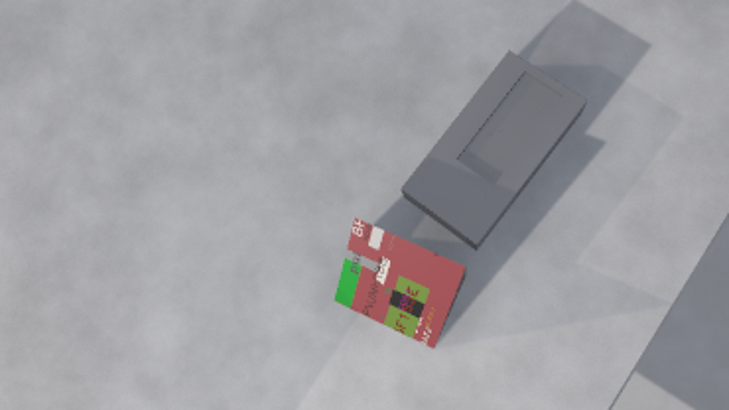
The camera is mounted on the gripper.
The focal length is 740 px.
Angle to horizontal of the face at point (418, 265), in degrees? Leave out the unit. 46
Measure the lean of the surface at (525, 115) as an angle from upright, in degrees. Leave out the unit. 90
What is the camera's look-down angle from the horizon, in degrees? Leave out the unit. 76
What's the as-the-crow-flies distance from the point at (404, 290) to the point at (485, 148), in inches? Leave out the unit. 4.4
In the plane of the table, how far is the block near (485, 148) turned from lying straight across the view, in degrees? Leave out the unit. 52
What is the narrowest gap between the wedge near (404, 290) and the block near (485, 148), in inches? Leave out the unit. 0.8
